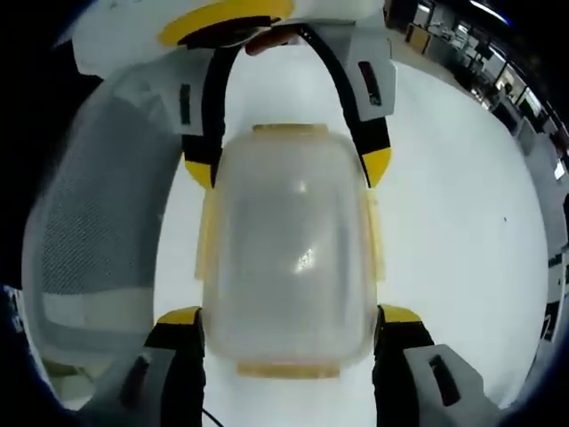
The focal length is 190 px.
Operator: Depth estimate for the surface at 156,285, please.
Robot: 6.9 in
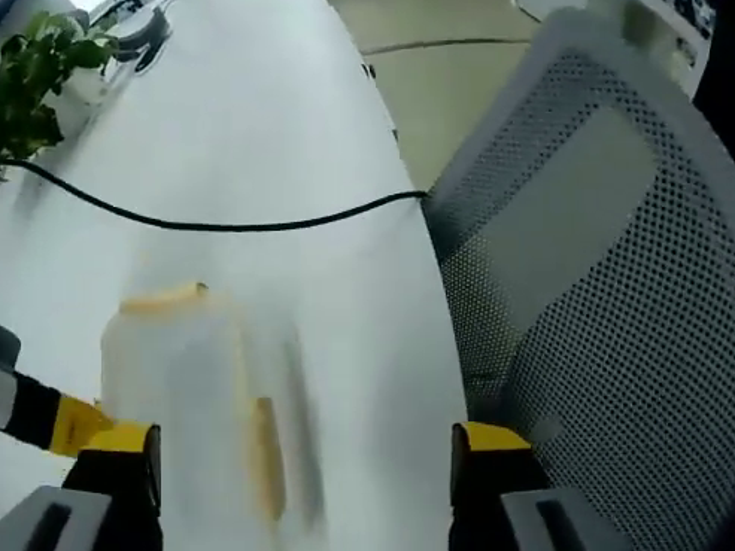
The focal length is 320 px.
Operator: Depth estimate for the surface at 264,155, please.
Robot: 10.7 in
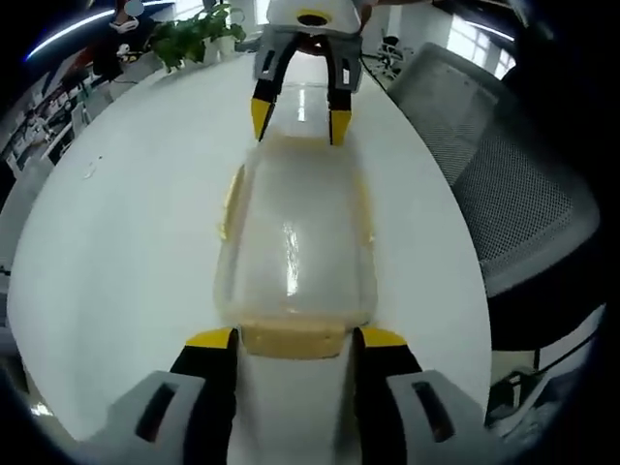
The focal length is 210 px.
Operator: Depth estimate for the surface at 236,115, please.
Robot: 10.2 in
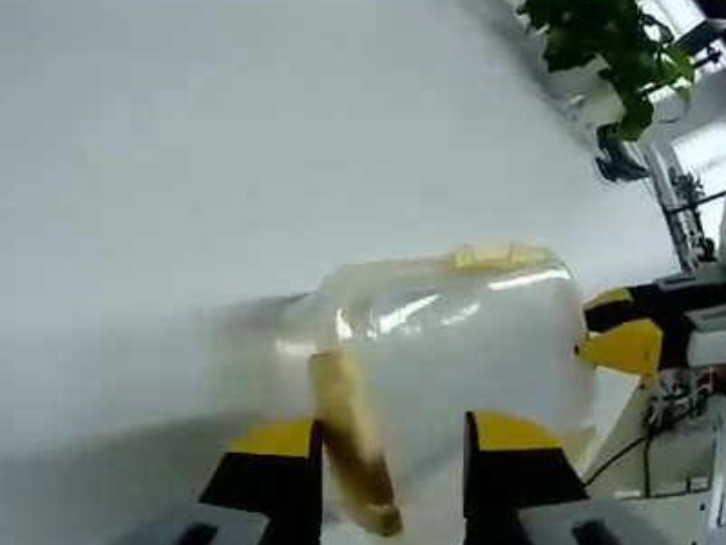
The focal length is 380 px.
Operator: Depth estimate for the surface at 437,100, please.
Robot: 12.4 in
